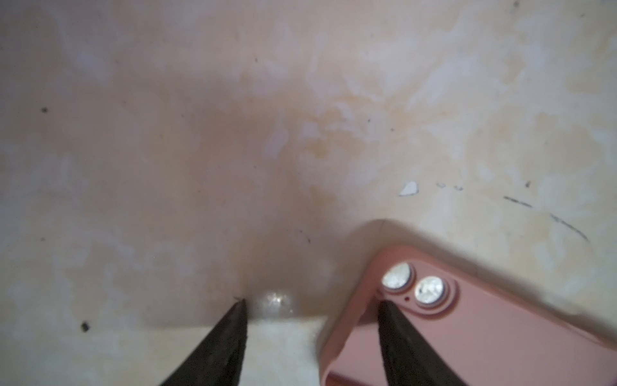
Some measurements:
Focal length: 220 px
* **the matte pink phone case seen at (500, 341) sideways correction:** 0.09 m right
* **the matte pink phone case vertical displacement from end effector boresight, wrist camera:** 0.02 m down
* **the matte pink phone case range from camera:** 0.10 m
